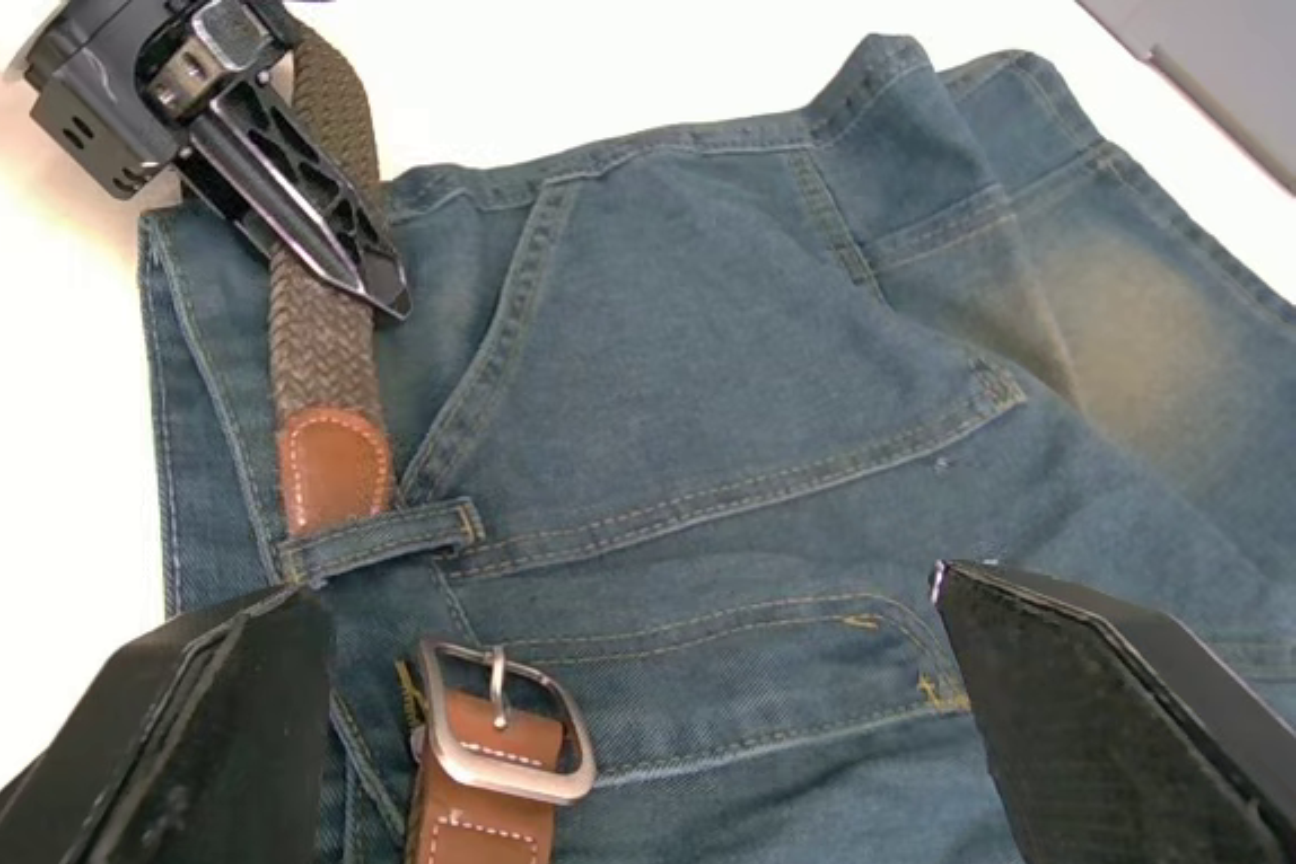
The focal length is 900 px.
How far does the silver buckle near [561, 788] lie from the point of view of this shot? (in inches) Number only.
7.1
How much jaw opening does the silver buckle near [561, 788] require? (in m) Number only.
0.035
